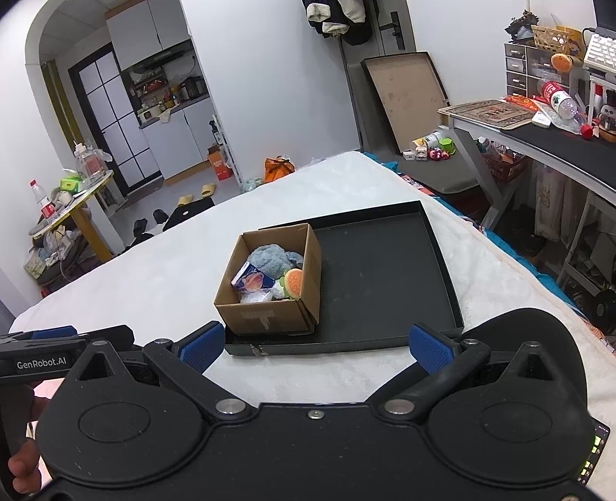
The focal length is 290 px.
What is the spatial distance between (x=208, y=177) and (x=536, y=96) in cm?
238.5

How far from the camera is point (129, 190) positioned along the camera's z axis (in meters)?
2.735

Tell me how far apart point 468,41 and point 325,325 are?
0.994m

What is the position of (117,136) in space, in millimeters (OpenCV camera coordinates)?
(-2129, -1282, 2376)

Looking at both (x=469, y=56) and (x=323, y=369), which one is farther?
(x=469, y=56)

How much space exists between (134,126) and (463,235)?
3.190 meters

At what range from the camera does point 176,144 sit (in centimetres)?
232.9

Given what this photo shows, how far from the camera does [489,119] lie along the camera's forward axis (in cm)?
44.0

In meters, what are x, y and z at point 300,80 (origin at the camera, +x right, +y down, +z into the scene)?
(-0.083, -1.029, 1.471)

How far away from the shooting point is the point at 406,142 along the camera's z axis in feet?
2.994

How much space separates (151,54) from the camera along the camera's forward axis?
185.8 centimetres

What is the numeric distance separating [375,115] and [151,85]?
2.566 meters

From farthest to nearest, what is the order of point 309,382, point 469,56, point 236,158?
1. point 236,158
2. point 469,56
3. point 309,382

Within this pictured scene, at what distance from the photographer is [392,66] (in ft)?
2.844

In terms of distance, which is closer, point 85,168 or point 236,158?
point 85,168

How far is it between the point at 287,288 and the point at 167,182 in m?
2.613

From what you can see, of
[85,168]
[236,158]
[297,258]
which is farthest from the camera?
[236,158]

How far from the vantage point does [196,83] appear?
7.378ft

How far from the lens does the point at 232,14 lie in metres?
1.109

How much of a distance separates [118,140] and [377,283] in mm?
3207

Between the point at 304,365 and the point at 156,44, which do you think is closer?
the point at 304,365

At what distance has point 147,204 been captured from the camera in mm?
2341

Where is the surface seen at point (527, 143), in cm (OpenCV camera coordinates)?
(34.8, -18.4, 35.1)
